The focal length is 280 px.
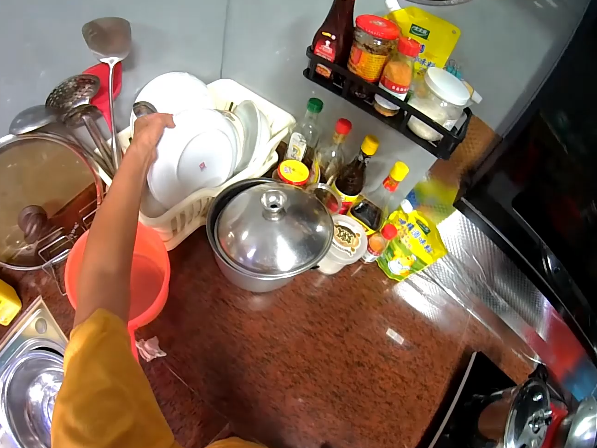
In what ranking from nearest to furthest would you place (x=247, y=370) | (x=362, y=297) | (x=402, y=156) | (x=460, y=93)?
(x=460, y=93)
(x=247, y=370)
(x=402, y=156)
(x=362, y=297)

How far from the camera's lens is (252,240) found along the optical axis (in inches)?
19.52

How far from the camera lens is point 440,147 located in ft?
1.241

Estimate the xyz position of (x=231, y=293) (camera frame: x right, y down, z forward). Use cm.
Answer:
(-13.9, 14.7, 57.1)

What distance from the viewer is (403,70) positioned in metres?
0.343

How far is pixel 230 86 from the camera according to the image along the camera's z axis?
2.290 ft

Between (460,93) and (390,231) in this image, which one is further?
(390,231)

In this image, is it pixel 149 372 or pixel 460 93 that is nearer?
pixel 460 93

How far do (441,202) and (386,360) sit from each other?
38.9 centimetres

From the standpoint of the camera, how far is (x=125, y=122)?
509mm

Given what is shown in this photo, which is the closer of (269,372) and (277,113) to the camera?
(269,372)

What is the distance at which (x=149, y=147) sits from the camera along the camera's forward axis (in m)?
0.376

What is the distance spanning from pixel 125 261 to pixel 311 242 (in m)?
0.303

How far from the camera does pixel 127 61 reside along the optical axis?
419mm

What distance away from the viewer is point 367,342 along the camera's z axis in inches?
22.82

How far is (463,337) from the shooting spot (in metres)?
0.651

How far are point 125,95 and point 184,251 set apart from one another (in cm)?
37.4

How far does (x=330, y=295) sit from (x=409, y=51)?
1.667 feet

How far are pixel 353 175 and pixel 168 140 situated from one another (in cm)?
38.2

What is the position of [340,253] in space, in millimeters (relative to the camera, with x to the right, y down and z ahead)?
(84, 57, 556)

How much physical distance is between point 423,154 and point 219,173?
423mm

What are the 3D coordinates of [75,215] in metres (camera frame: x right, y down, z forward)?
(-0.467, -0.018, 0.461)

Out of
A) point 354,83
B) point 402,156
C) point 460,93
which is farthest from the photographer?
point 402,156
